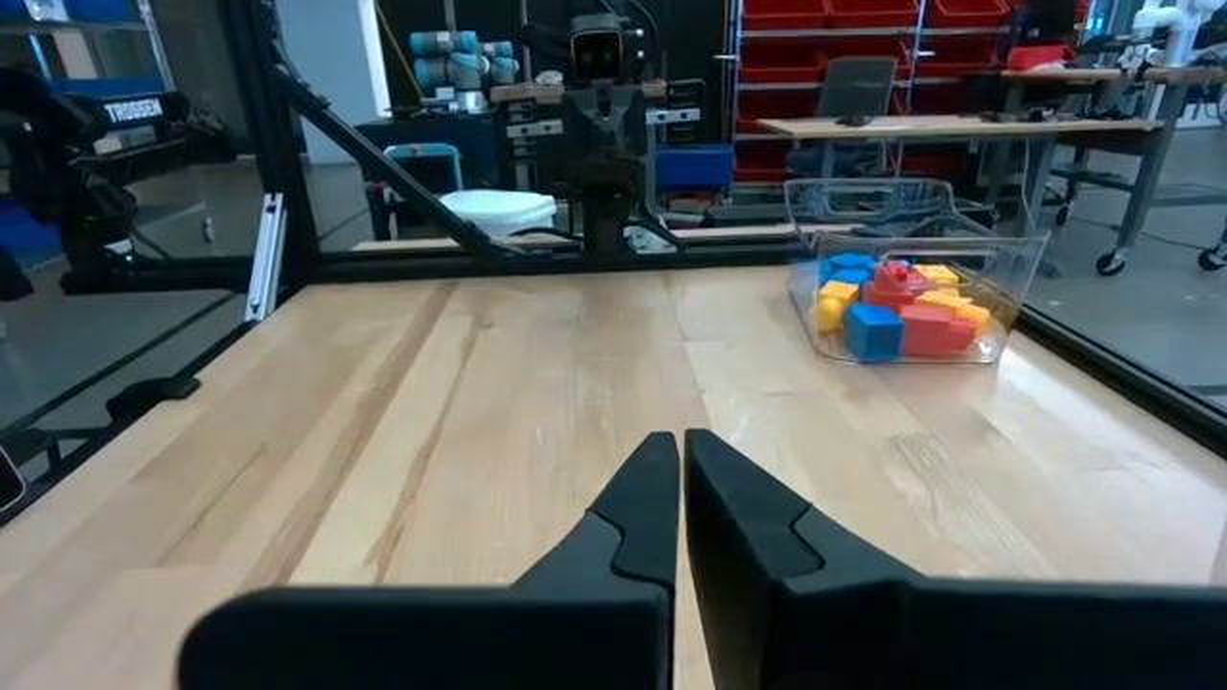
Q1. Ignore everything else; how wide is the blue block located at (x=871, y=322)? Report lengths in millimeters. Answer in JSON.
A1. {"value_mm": 43}

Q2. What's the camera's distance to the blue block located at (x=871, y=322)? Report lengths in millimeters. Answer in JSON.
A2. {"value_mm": 496}

